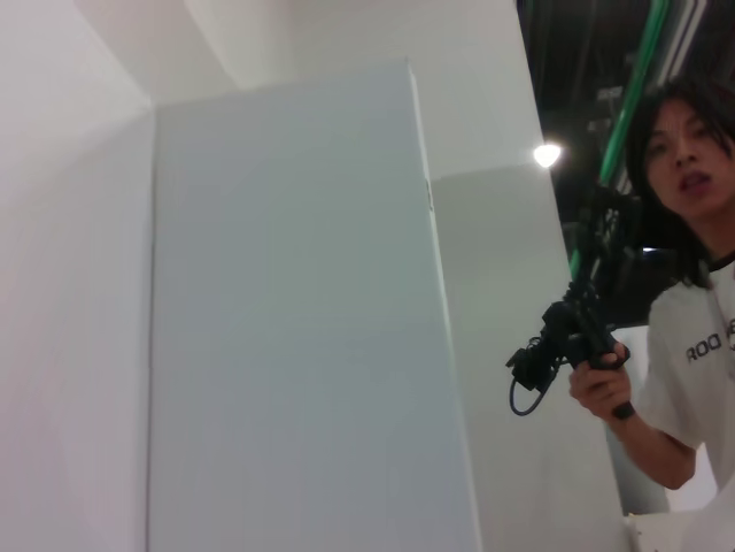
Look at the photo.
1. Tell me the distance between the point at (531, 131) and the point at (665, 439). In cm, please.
~126.7 cm
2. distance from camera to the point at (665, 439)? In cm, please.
~112.7 cm
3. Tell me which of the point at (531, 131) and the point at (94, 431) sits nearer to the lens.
the point at (94, 431)
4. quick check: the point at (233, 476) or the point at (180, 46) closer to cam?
the point at (233, 476)
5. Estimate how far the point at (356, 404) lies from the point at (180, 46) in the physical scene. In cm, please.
~74.6 cm
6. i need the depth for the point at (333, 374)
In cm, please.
~83.5 cm
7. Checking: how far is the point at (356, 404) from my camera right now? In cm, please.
~81.8 cm
